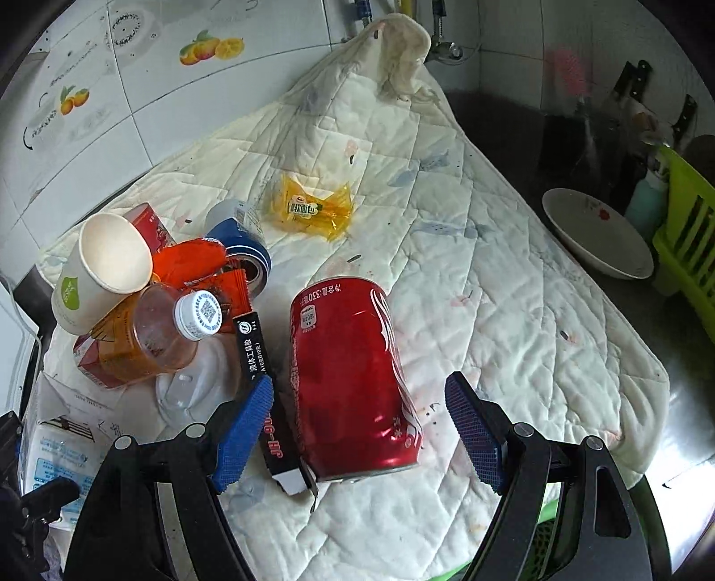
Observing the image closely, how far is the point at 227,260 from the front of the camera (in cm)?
17.9

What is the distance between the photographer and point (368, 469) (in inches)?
3.97

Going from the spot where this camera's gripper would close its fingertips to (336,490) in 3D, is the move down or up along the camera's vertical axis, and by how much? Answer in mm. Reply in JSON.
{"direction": "down", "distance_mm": 77}

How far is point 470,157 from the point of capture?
0.30 meters

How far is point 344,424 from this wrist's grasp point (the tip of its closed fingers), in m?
0.03

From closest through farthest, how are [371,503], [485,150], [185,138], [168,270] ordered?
[371,503]
[168,270]
[185,138]
[485,150]

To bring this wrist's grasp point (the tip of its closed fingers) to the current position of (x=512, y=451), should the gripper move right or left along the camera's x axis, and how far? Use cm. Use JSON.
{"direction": "right", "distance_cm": 4.7}

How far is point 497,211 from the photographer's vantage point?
10.72 inches

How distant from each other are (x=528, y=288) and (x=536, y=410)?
114mm

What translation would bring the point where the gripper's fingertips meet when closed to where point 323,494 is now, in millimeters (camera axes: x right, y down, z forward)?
(-21, 80, 10)

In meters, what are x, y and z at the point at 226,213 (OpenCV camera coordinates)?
(-0.127, -0.089, 0.237)

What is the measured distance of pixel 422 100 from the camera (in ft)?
0.97

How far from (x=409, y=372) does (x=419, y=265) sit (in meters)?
0.11

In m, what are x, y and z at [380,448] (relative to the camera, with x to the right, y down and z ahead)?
(0.010, 0.060, 0.103)

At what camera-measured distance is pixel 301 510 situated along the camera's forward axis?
13.2 centimetres

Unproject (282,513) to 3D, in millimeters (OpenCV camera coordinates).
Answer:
(-47, 131, 131)

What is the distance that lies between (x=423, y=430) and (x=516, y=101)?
1.876 ft

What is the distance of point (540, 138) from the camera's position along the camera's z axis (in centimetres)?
34.0

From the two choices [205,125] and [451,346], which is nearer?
[451,346]

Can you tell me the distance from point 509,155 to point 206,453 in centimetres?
59.9

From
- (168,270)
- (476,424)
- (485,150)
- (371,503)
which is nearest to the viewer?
(476,424)

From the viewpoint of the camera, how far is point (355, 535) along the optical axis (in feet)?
0.39

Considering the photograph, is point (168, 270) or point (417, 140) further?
point (417, 140)

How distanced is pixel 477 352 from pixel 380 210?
201mm

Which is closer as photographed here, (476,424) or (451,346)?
(476,424)

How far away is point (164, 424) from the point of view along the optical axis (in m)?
0.17

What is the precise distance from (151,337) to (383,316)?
0.482 feet
